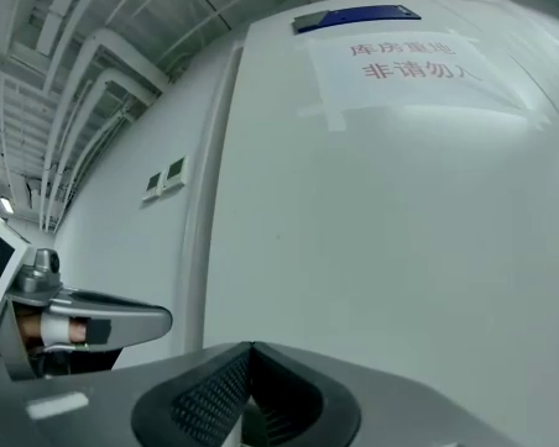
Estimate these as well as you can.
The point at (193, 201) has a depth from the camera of 33.1 cm.
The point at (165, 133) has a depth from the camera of 56.6 cm.
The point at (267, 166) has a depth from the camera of 22.2 cm.
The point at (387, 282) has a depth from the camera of 14.0 cm.
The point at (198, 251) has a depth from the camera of 29.0 cm.
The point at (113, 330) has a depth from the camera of 8.5 cm.
